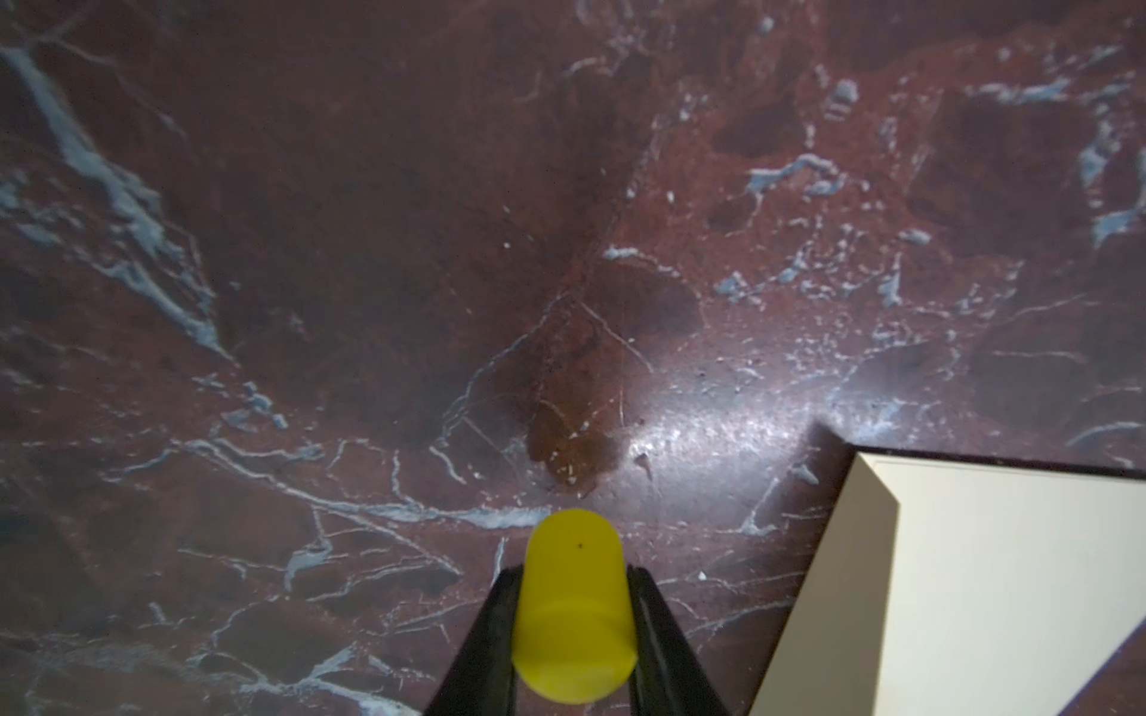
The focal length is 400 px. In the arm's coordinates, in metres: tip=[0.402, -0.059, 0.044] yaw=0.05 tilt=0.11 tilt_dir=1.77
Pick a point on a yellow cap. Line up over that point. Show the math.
Yellow cap: pixel (573, 607)
Going straight down, the gripper lands at: (571, 584)
Gap right in the picture ≈ 0.001 m
Gap up in the picture ≈ 0.012 m (measured parallel to the ground, though from here the point appears below the landing spot)
Picture right, in the arm's axes = (cos(yaw), sin(yaw)) = (cos(0.05), sin(0.05)) = (0.999, 0.050)
Picture up, in the arm's axes = (-sin(yaw), cos(yaw)) = (-0.050, 0.999)
Move = gap right × picture right + gap up × picture up = 0.001 × (0.999, 0.050) + 0.012 × (-0.050, 0.999) = (0.000, 0.012) m
Target = tip + move = (0.402, -0.059) + (0.000, 0.012) = (0.402, -0.047) m
Length of the move = √(0.000² + 0.012²) = 0.012 m
Lined up before moving (within 0.02 m)? 0.012 < 0.02, so yes
